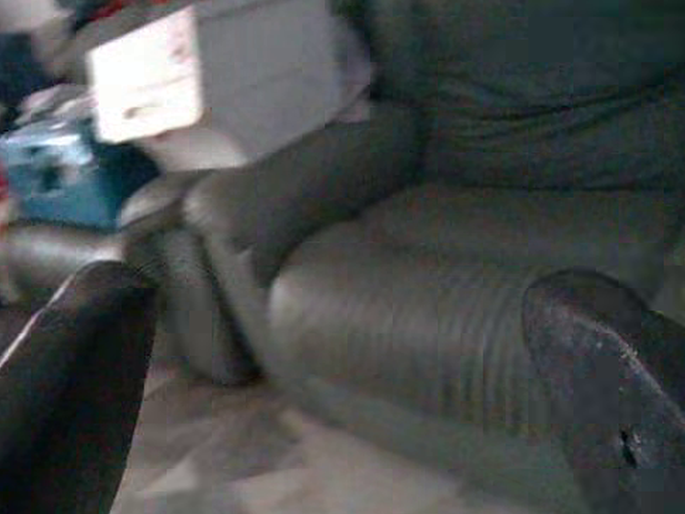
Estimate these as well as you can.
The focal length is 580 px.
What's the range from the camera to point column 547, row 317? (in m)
0.094 metres.
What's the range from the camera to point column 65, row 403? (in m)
0.065 metres.
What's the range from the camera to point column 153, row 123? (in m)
1.058 metres.
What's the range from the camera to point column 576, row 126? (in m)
1.035 metres.
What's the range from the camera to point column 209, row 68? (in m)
0.971 metres.
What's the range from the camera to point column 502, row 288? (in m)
0.780 metres.
